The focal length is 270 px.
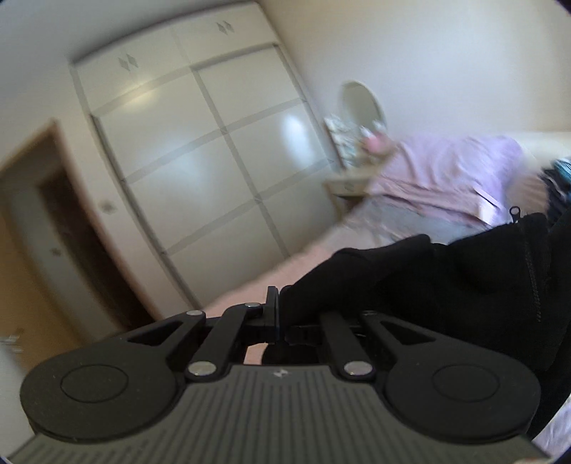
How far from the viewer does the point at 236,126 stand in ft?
6.215

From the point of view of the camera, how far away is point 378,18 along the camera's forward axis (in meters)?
1.235

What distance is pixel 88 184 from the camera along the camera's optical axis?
1423mm

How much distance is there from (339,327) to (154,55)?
2220mm

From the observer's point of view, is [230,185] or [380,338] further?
[230,185]

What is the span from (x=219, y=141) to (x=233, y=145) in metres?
0.116

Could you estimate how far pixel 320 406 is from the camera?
0.048m

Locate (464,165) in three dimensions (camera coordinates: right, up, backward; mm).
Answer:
(729, 260, -863)

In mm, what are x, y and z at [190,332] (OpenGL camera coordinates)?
(-31, -34, -80)

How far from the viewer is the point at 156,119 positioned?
5.291ft

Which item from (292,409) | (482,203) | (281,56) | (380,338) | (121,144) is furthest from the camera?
(281,56)

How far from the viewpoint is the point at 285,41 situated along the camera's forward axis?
2.013 metres

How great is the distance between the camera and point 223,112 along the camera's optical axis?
6.001 ft

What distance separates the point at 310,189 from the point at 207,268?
106.9 cm

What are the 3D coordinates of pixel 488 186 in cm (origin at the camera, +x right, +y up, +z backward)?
(75.5, 16.1, -74.9)

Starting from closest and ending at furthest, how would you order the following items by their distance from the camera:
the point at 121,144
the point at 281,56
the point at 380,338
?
the point at 380,338 → the point at 121,144 → the point at 281,56

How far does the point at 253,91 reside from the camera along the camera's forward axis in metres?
1.920

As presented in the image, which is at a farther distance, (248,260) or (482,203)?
(248,260)

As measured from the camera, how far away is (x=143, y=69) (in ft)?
4.923

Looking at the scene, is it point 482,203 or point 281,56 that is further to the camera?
point 281,56

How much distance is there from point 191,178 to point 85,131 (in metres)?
0.906

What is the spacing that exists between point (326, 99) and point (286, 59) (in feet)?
1.691

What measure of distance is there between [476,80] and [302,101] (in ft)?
4.873
